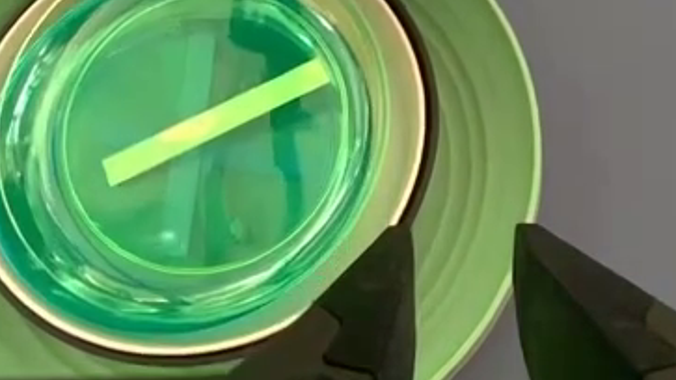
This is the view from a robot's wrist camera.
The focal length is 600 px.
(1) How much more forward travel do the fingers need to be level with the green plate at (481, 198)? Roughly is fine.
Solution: 14 centimeters in the pointing direction.
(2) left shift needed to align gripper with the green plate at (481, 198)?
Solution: no
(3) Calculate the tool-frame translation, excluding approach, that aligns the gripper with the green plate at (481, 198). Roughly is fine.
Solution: It's 2 centimeters right and 5 centimeters down.
